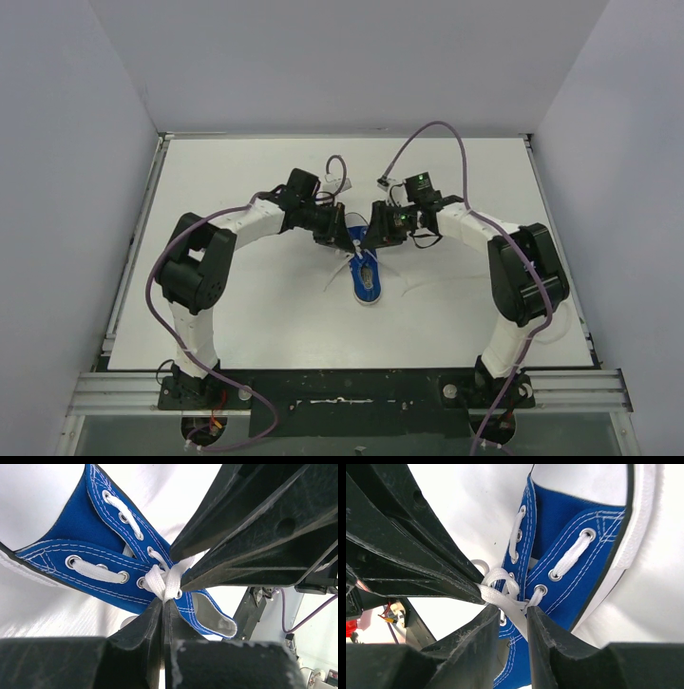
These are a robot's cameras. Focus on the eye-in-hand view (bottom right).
What's the distance between the gripper's fingertips and the shoe near 563,523 (centimeters)? Number only.
Answer:
6.6
